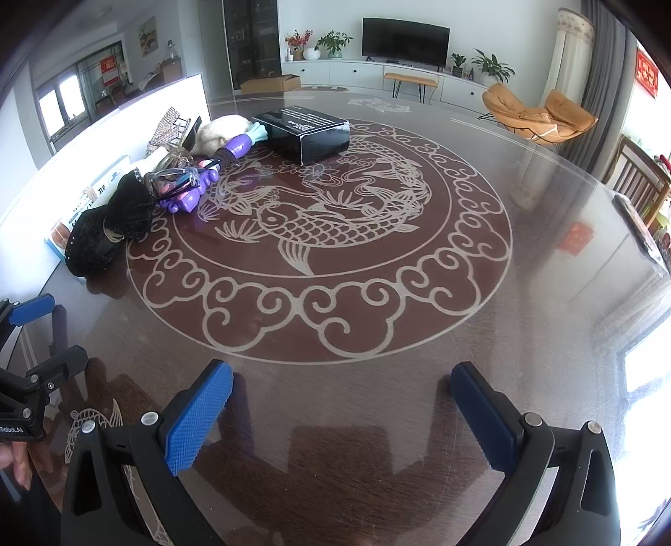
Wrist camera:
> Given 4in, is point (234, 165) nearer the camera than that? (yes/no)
No.
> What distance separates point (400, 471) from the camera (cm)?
Roughly 8.7cm.
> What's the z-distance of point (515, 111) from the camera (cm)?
Roughly 116.6cm.
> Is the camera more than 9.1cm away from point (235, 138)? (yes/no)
Yes.
